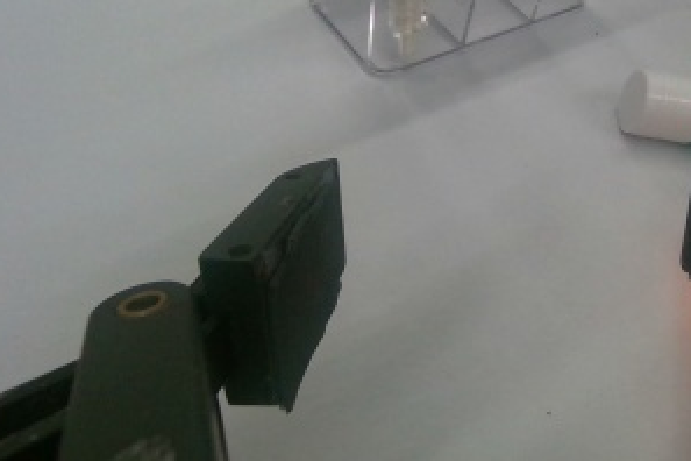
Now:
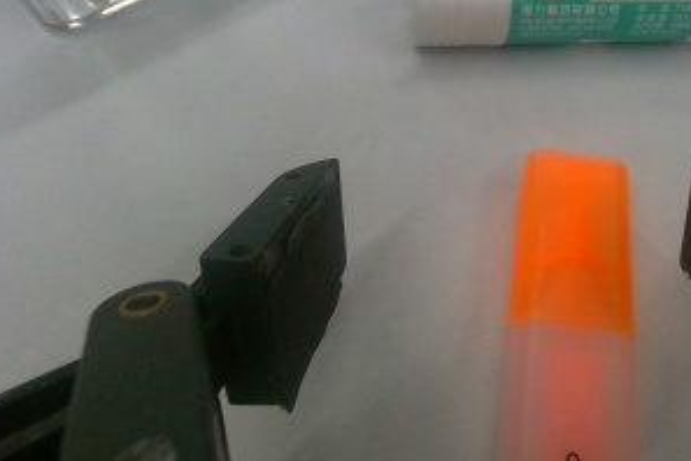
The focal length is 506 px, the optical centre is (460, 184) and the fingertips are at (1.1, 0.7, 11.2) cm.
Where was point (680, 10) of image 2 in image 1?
out of view
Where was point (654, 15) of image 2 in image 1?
out of view
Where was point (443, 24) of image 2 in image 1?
[657, 122]
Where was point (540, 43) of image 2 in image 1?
out of view
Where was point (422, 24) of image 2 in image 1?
[641, 120]
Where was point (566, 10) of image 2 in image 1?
out of view
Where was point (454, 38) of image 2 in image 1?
[660, 133]
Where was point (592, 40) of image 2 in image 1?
out of view
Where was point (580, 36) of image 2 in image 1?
out of view
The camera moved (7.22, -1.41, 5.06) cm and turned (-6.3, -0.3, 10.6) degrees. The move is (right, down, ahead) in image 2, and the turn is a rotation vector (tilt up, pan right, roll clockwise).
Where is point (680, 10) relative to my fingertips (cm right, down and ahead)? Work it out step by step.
Match in image 1: out of view, so can't triangulate
Estimated depth ≈ 14.0 cm
Right of the camera = (x - centre x) * depth / focal length = (680 - 460) * 14.0 / 506 = 6.1 cm
Down from the camera = (y - centre y) * depth / focal length = (10 - 184) * 14.0 / 506 = -4.8 cm
From the fingertips = (right, down, depth) - fingertips = (6.1, -4.8, 14.0) - (1.1, 0.7, 11.2) = (5.0, -5.5, 2.8) cm
Is that point where the fingertips would close? no
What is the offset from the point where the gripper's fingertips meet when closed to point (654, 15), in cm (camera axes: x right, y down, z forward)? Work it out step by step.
Match in image 1: out of view, so can't triangulate
Estimated depth ≈ 14.0 cm
Right of the camera = (x - centre x) * depth / focal length = (654 - 460) * 14.0 / 506 = 5.4 cm
Down from the camera = (y - centre y) * depth / focal length = (15 - 184) * 14.0 / 506 = -4.7 cm
From the fingertips = (right, down, depth) - fingertips = (5.4, -4.7, 14.0) - (1.1, 0.7, 11.2) = (4.3, -5.4, 2.8) cm
Is that point where the fingertips would close? no
